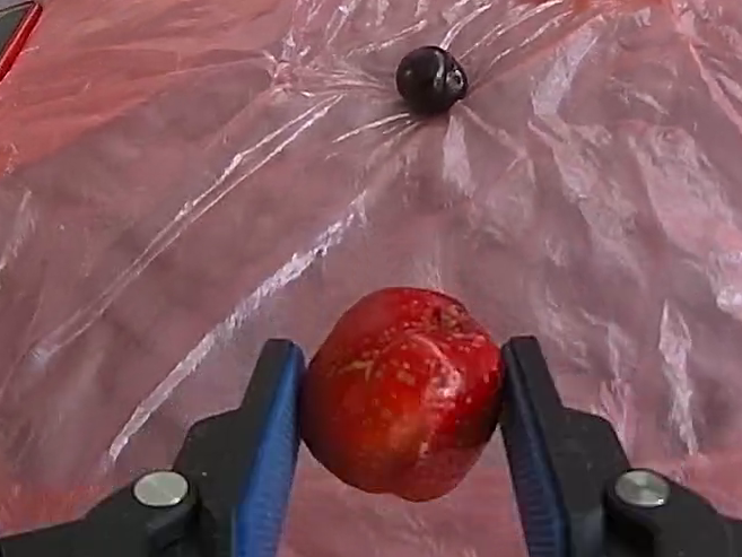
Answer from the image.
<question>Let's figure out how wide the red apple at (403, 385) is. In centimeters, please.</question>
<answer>Looks like 3 centimeters.</answer>
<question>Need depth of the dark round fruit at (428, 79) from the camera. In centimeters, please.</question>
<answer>That's 27 centimeters.</answer>
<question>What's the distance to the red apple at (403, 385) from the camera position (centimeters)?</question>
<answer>I'd say 10 centimeters.</answer>
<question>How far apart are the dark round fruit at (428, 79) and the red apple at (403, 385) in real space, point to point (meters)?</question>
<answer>Somewhere around 0.19 meters.</answer>
